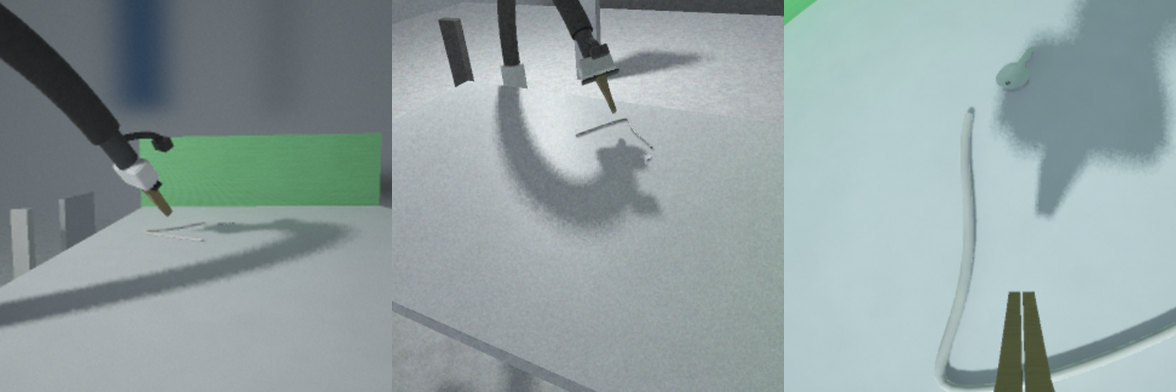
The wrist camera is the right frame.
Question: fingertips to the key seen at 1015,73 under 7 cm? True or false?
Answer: false

